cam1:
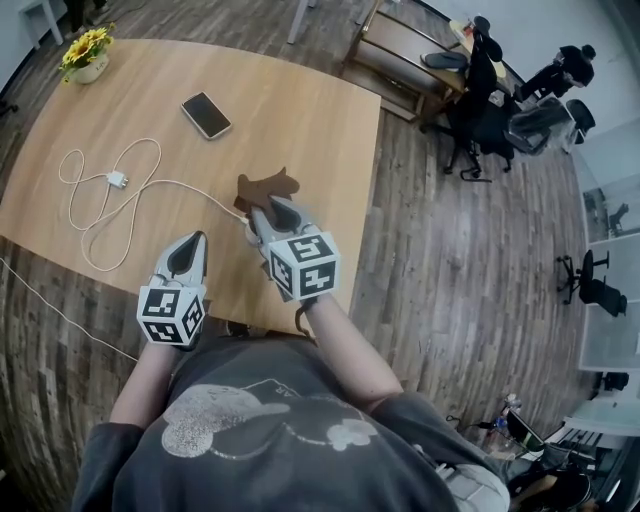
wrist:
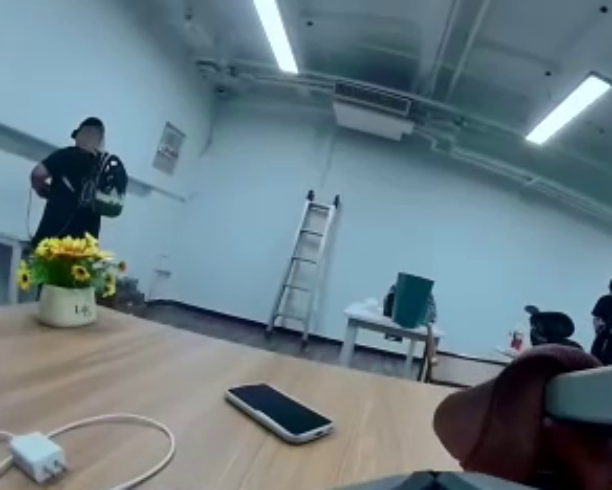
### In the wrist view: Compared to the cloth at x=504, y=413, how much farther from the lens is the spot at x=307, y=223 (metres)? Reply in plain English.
It's 4.1 meters farther away.

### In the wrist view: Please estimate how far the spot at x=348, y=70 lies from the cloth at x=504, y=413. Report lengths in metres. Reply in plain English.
Estimated: 4.5 meters.

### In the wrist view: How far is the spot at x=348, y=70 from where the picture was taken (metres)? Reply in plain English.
Roughly 4.0 meters from the viewpoint.

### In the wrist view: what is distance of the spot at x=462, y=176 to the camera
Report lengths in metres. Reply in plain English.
About 3.9 meters.

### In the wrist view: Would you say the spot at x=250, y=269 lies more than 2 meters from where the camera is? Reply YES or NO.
YES

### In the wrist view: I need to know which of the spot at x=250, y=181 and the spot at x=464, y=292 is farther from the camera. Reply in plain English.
The spot at x=250, y=181 lies farther out.

